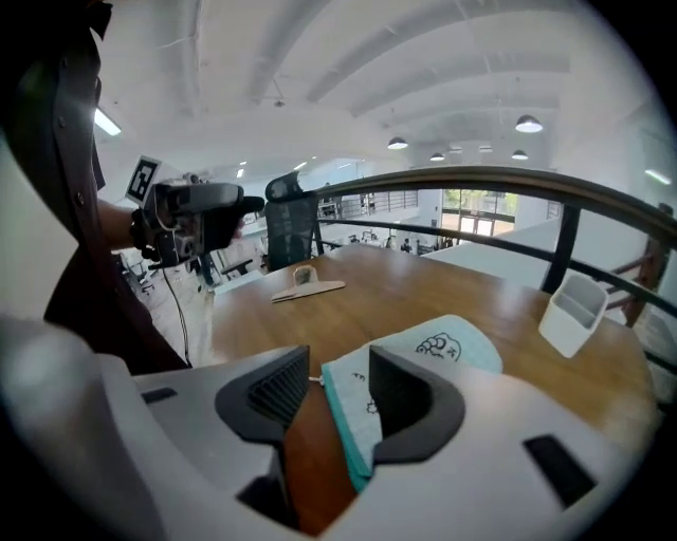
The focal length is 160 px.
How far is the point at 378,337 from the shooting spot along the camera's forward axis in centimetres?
23.9

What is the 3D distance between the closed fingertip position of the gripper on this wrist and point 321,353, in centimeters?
14.5

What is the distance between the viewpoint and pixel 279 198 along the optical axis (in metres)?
1.001

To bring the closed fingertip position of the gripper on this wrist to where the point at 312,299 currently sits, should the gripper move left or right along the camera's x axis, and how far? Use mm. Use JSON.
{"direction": "left", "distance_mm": 50}

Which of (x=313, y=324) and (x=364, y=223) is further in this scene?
(x=364, y=223)

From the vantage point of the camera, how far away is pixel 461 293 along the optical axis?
0.292 metres

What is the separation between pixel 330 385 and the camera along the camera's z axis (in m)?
0.164

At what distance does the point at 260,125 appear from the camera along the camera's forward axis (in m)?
2.963

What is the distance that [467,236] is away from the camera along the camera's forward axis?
48.3 centimetres

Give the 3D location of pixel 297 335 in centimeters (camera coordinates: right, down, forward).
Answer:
(-7.0, 12.3, 26.5)

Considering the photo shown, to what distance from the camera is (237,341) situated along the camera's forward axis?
0.840 feet

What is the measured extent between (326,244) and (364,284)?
918 millimetres

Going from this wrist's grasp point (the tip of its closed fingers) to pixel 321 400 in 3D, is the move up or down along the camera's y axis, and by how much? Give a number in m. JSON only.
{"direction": "down", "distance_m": 0.112}

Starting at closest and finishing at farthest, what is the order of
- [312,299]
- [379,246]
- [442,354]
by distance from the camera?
[442,354] < [312,299] < [379,246]

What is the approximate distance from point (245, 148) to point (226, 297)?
466.2 centimetres

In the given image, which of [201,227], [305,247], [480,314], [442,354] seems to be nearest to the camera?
[442,354]

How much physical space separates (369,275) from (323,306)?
0.166 meters

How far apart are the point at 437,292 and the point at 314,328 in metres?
0.269

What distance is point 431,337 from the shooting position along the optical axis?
0.157 metres

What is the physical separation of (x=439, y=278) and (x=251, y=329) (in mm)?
446

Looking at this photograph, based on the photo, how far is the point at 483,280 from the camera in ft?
1.028

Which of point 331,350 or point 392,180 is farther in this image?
point 392,180

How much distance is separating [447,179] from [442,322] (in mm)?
502

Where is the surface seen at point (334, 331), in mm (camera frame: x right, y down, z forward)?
(-4, 113, 265)

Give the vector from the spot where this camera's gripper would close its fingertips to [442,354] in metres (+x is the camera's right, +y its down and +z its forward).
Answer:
(0.116, 0.039, 0.029)

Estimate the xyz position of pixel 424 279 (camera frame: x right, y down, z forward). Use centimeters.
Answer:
(21.7, 3.3, 36.6)

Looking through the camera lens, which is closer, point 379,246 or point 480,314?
point 480,314
